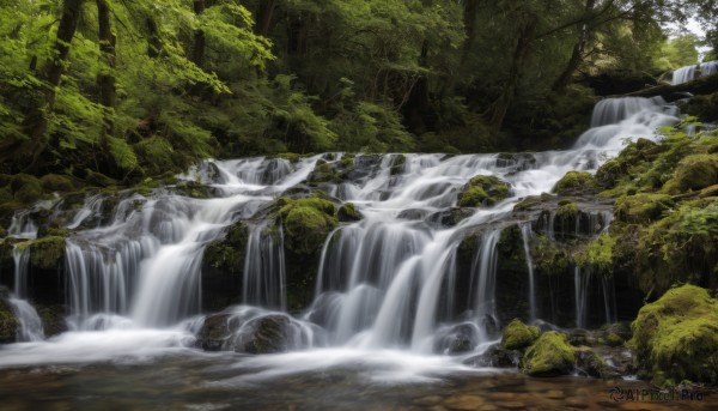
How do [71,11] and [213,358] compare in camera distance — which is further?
[71,11]

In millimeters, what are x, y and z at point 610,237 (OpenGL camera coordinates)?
(3045, -391, -6672)

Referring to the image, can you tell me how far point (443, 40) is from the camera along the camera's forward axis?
18641 millimetres

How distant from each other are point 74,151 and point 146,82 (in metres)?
2.66

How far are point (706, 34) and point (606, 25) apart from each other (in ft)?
11.4

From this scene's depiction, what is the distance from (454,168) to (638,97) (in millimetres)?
10521

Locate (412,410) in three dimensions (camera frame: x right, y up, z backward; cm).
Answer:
(43, -167, -449)

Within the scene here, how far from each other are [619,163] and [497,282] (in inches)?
177

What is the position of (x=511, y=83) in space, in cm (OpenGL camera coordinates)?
(570, 456, -2061)

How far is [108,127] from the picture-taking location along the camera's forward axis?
1220cm

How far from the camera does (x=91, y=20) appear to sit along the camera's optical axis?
12688 millimetres

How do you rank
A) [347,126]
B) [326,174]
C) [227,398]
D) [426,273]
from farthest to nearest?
[347,126] → [326,174] → [426,273] → [227,398]

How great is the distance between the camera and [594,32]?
65.5ft

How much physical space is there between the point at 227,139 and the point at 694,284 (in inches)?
586

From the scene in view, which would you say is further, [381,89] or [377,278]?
[381,89]

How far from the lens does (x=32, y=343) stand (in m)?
7.18

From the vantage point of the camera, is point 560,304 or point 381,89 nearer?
point 560,304

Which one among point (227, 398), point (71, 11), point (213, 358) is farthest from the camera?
point (71, 11)

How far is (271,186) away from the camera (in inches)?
547

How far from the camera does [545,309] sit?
6762 mm

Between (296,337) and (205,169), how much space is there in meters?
8.75

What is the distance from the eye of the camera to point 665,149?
9.70 meters

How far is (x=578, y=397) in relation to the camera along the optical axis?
454 centimetres
